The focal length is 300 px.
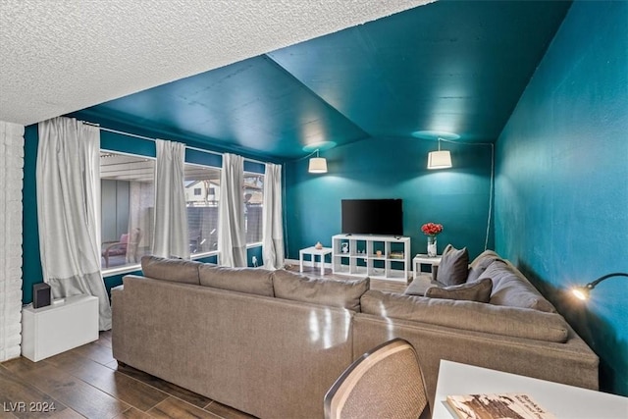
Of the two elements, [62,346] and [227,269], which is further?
[62,346]

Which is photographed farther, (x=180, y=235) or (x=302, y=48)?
(x=180, y=235)

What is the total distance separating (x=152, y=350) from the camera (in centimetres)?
222

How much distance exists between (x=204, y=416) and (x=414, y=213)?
4663mm

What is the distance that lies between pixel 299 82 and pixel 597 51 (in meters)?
2.51

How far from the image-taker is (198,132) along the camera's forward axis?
4.42 meters

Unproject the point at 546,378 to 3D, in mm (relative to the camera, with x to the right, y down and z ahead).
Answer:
(932, 678, 1198)

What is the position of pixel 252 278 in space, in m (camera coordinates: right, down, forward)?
(-0.41, 0.45, 1.97)

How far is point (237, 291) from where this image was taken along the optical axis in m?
1.98

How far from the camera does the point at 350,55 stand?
2494 mm

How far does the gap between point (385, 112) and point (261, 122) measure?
173 cm

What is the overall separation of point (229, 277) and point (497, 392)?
1.60m

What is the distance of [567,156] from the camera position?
1659mm

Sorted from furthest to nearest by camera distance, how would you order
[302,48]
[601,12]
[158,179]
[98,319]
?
[158,179] → [98,319] → [302,48] → [601,12]

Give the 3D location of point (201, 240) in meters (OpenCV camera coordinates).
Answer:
(-1.91, 0.53, 5.06)

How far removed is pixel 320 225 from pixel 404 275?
206cm

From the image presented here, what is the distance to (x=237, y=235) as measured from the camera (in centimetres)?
541

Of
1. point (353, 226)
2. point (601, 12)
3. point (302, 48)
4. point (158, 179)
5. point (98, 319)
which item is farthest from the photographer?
point (353, 226)

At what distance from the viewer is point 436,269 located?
392 centimetres

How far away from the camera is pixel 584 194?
4.78 ft

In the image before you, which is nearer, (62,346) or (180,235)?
(62,346)

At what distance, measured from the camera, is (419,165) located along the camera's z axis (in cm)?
554

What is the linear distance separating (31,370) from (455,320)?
10.6 feet
